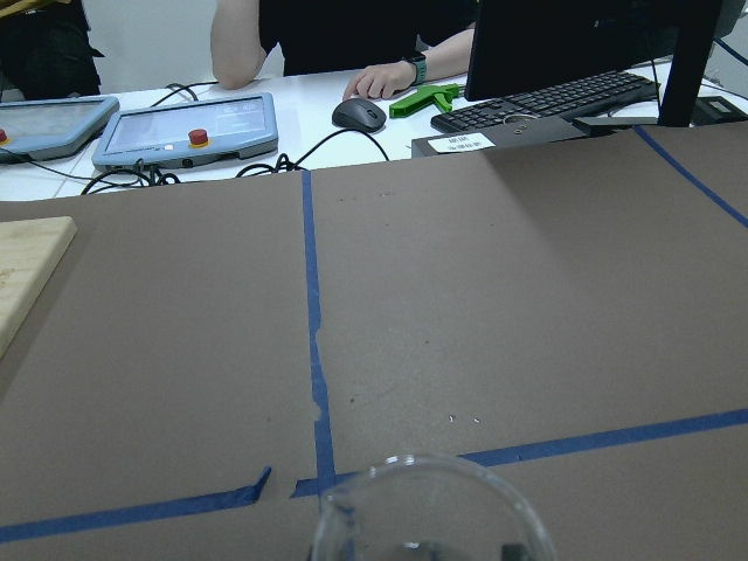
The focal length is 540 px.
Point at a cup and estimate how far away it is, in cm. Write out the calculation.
Location: (429, 506)
Endpoints: (318, 507), (533, 507)
Size in the image = 533 - 318 = 215 px
Physical size: about 11.7 cm
Depth = focal length * physical size / size in the image = 540 * 11.7 / 215 = 29.4 cm
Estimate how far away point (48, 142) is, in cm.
91.9
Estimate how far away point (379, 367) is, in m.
0.379
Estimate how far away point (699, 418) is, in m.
0.332
